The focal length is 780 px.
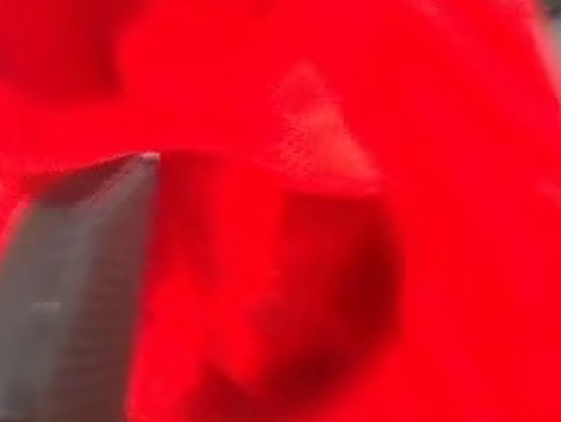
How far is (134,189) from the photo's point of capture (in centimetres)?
8.3

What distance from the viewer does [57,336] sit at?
65mm

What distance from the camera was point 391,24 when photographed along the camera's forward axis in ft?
0.439

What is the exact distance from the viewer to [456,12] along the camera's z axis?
134 mm

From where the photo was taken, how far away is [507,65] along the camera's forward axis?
0.130m

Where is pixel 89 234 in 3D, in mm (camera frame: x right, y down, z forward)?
(-18, 2, 73)

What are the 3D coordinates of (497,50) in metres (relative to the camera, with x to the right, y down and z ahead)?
(0.037, -0.028, 0.131)

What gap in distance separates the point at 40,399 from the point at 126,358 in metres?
0.022

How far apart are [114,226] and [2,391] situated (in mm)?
21

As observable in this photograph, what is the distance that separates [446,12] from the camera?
134 mm

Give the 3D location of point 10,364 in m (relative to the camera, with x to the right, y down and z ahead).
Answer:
(-0.021, 0.012, 0.063)

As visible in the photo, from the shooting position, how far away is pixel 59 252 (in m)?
0.071

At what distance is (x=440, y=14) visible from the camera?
5.27 inches

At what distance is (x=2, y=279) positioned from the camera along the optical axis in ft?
0.228
